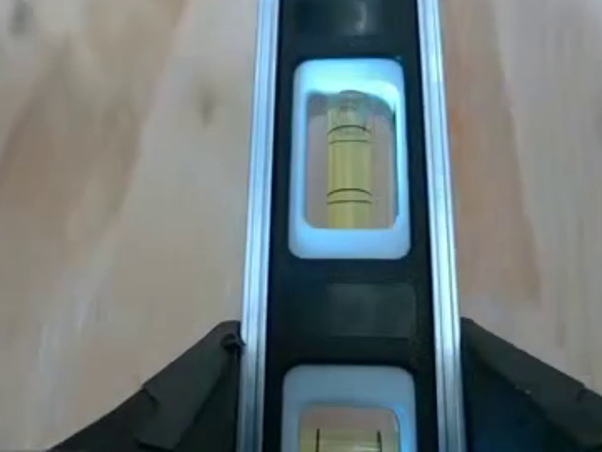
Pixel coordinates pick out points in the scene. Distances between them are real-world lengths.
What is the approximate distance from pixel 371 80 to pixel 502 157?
91mm

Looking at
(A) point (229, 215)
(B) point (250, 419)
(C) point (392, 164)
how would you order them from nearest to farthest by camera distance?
(B) point (250, 419), (C) point (392, 164), (A) point (229, 215)

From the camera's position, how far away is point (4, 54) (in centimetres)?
21.9

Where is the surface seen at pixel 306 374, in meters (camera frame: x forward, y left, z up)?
(0.090, -0.001, -0.025)

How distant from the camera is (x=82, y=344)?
0.489 feet

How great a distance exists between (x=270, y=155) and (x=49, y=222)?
0.326 feet

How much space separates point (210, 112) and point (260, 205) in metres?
0.105

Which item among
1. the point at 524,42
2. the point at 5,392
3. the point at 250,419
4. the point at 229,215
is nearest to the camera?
the point at 250,419

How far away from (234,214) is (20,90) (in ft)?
0.339

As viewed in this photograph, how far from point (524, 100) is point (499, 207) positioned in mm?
51

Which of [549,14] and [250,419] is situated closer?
[250,419]

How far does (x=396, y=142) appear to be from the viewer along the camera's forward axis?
108 millimetres

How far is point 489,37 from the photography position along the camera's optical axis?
0.219 m

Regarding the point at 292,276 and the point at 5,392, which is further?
the point at 5,392

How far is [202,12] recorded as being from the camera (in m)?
0.231

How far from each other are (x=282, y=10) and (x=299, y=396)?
0.081 meters

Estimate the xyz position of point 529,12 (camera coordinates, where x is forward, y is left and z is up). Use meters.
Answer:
(0.228, -0.095, 0.089)

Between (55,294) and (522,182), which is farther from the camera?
(522,182)

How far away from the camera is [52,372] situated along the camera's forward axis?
14.5 cm

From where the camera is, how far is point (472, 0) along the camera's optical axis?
233 millimetres

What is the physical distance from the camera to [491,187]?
0.177 meters

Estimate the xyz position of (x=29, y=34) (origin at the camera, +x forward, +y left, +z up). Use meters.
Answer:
(0.226, 0.112, 0.079)

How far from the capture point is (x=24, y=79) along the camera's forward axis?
0.691ft
